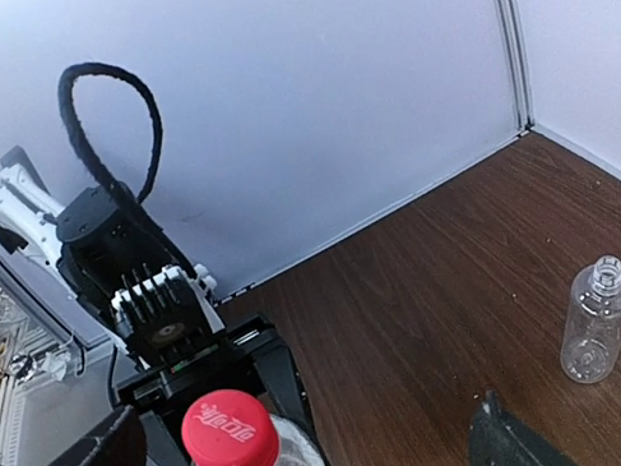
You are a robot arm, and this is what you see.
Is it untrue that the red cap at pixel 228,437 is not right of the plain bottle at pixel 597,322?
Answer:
No.
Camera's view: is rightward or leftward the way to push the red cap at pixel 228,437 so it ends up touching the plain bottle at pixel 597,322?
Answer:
Rightward.
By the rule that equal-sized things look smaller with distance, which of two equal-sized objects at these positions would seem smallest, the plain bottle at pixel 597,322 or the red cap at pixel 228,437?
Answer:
The plain bottle.
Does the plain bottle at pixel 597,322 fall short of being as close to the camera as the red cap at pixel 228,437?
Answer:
Yes.
